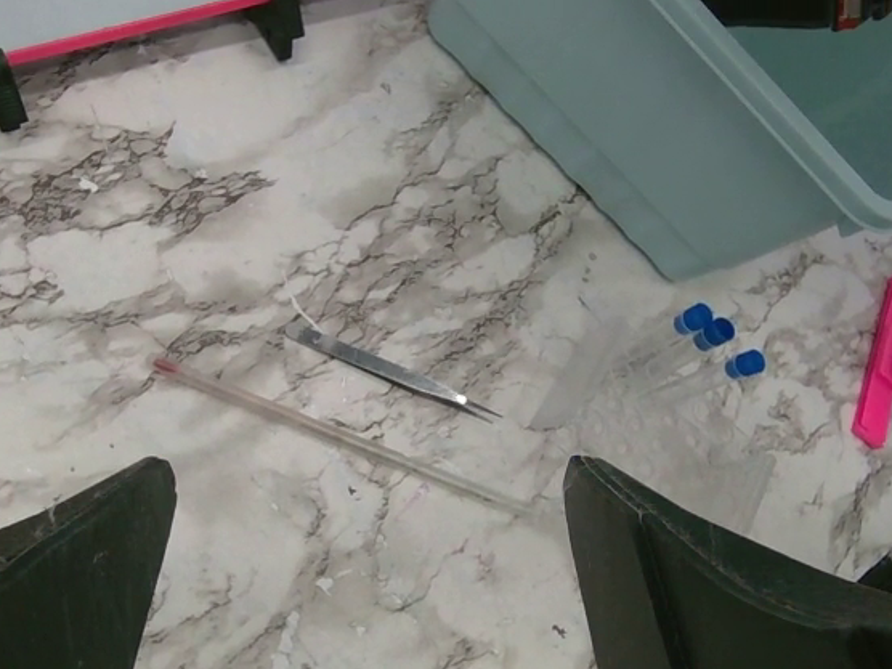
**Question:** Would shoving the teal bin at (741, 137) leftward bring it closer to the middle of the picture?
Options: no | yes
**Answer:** yes

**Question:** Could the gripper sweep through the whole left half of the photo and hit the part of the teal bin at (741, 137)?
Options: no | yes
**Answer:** no

